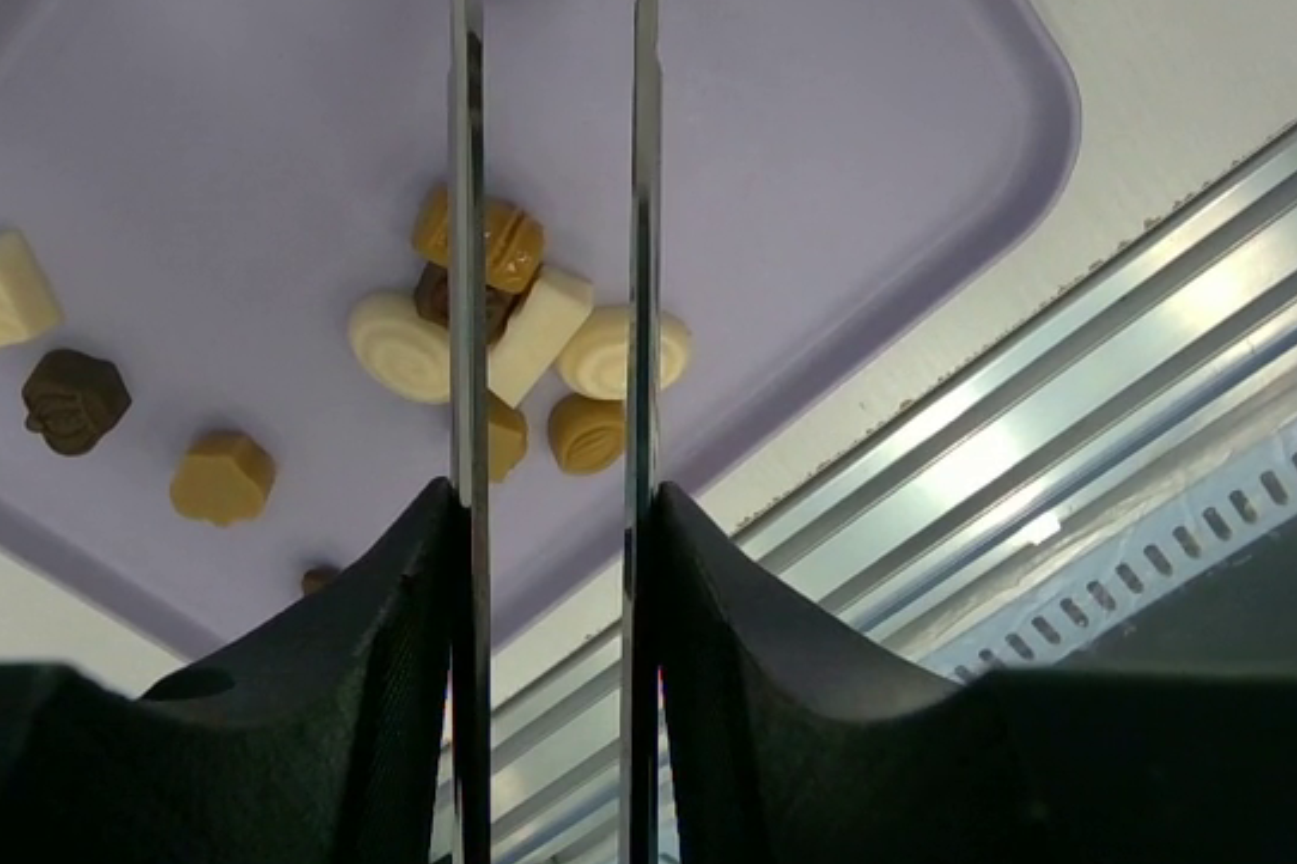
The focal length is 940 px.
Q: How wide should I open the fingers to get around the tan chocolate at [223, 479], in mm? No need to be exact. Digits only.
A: 26
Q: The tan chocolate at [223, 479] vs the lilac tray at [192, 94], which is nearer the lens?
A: lilac tray
